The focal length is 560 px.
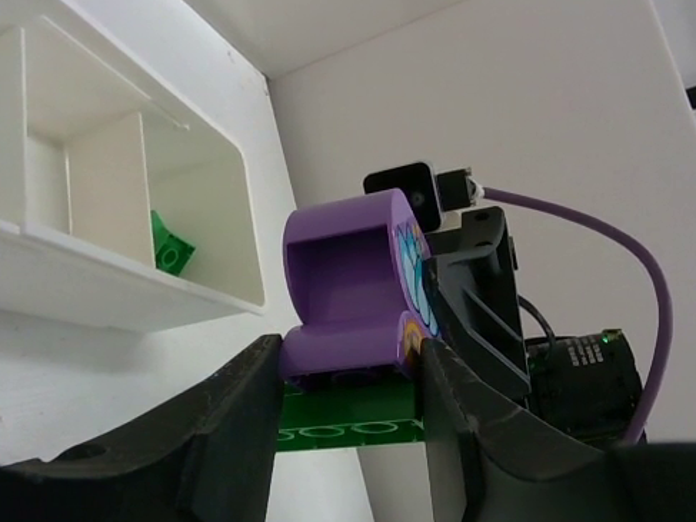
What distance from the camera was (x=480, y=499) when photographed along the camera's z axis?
0.215ft

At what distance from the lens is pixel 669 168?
699 millimetres

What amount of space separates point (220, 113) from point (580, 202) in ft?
1.545

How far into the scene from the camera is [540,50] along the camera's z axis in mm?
772

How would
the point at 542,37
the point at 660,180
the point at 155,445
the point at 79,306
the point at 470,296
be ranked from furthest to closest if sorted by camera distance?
the point at 542,37
the point at 660,180
the point at 79,306
the point at 470,296
the point at 155,445

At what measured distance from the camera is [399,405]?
134mm

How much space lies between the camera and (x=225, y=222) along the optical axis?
43.0cm

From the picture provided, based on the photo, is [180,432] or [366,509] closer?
[180,432]

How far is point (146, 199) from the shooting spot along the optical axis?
0.352 meters

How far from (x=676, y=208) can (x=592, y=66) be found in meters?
0.222

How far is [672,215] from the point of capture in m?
0.690

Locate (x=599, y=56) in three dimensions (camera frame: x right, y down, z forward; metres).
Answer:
(0.341, -0.276, 0.745)

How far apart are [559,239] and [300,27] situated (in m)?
0.461

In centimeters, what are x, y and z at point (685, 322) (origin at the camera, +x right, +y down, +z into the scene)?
(42.3, 7.7, 66.9)

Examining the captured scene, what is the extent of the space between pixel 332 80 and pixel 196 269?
21.10 inches

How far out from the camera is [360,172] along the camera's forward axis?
838mm

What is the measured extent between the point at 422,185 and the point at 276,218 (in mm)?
429

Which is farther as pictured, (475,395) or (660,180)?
(660,180)

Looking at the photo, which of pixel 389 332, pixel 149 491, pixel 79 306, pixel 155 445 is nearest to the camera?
pixel 149 491

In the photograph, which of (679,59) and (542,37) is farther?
(679,59)

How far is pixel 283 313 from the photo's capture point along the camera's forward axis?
663 millimetres

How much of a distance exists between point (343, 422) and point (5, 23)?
0.285 m

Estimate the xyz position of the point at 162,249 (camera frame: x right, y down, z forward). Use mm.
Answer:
(-130, -8, 400)
